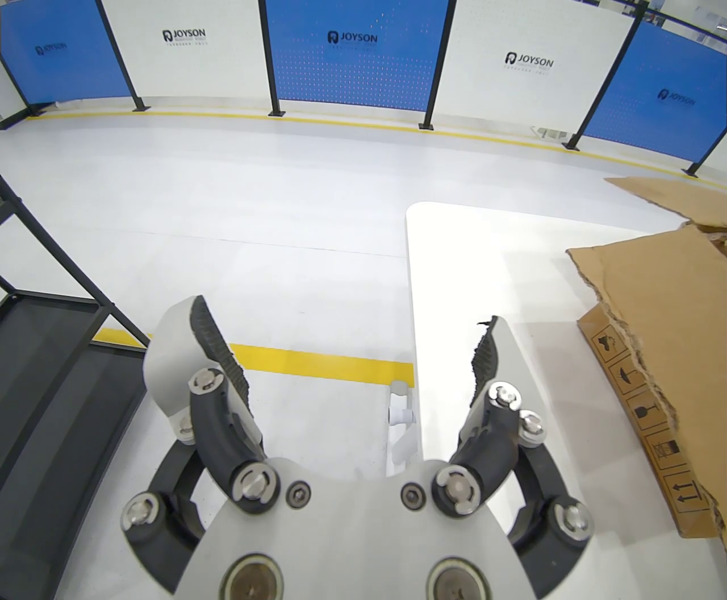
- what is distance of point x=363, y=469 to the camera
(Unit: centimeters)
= 82.6
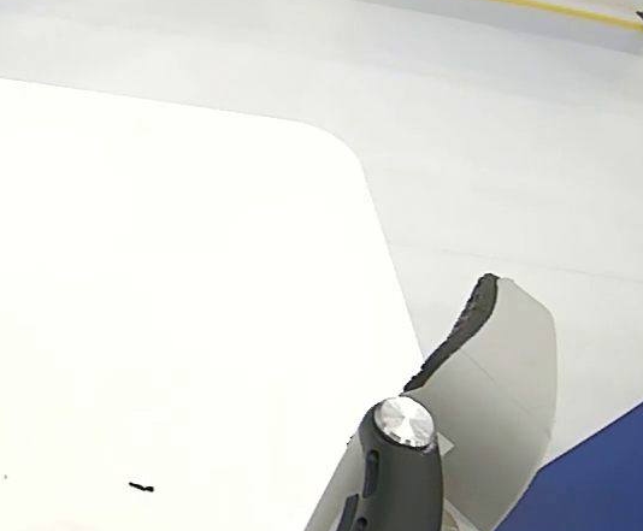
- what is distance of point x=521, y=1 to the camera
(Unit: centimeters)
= 295.3
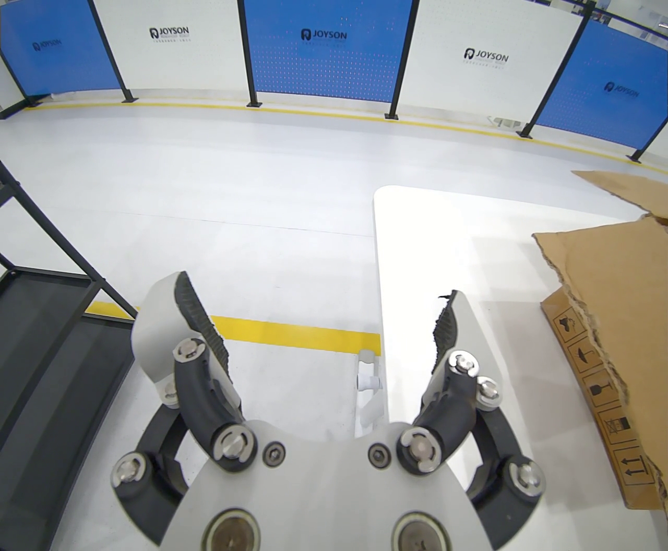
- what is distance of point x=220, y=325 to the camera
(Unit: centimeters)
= 102.0
